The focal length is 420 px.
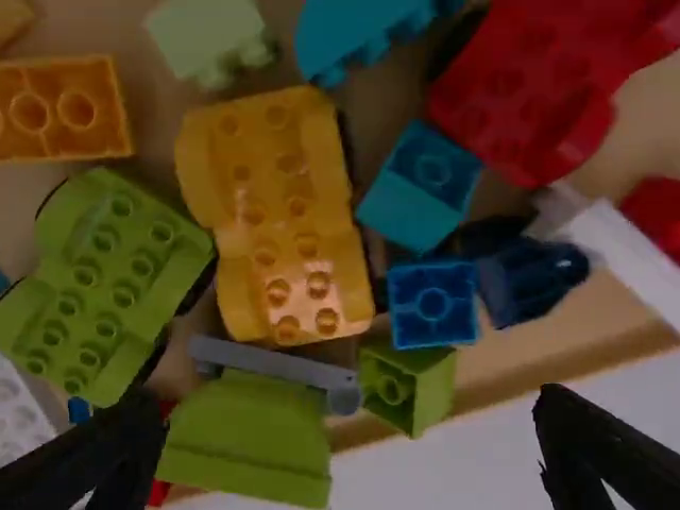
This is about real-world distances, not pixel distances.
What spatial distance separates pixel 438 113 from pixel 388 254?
6.1 centimetres

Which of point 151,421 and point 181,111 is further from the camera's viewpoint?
point 181,111

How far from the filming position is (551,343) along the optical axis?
196 millimetres

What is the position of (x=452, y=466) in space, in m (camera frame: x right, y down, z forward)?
(0.055, 0.111, 0.221)

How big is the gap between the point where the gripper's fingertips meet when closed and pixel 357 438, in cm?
12.2

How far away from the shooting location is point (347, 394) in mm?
166

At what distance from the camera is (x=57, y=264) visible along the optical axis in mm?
154

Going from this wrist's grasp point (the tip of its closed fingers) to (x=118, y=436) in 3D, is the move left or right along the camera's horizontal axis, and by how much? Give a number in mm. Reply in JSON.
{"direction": "left", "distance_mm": 43}

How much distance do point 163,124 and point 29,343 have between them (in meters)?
0.104

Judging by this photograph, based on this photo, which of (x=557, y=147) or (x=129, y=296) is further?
(x=129, y=296)

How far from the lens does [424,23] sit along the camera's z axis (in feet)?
0.427

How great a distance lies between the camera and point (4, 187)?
17.0 centimetres

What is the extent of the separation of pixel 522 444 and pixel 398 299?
0.123 meters

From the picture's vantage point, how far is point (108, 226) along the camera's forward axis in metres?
0.152

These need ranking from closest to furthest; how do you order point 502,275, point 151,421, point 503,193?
point 151,421 → point 502,275 → point 503,193

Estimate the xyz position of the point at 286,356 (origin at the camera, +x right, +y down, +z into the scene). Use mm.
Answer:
(-25, 39, 165)

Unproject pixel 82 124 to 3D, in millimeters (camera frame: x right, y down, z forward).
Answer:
(-93, -47, 143)

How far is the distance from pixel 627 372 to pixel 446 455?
10.0cm

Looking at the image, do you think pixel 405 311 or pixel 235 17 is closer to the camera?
pixel 235 17

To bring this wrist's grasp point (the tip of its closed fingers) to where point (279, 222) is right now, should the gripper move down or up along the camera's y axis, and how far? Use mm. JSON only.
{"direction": "up", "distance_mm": 48}

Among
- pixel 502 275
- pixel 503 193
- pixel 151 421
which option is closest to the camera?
pixel 151 421

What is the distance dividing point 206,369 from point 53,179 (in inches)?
3.97

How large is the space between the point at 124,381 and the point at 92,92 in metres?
0.111

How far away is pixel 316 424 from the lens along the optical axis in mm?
151

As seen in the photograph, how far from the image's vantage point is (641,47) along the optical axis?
0.440ft

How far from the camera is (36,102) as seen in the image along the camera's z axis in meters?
0.141

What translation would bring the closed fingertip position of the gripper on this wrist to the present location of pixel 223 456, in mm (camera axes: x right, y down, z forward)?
(-43, 33, 45)
